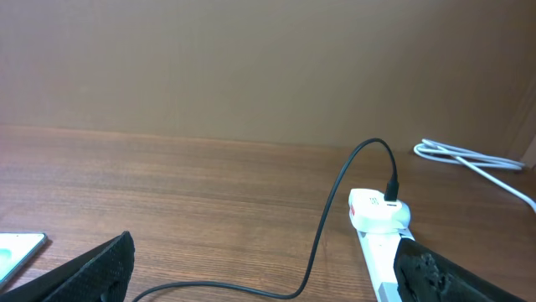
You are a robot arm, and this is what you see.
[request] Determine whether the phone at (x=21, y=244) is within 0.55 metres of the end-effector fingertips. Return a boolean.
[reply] true
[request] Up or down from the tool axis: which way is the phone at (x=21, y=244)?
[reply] down
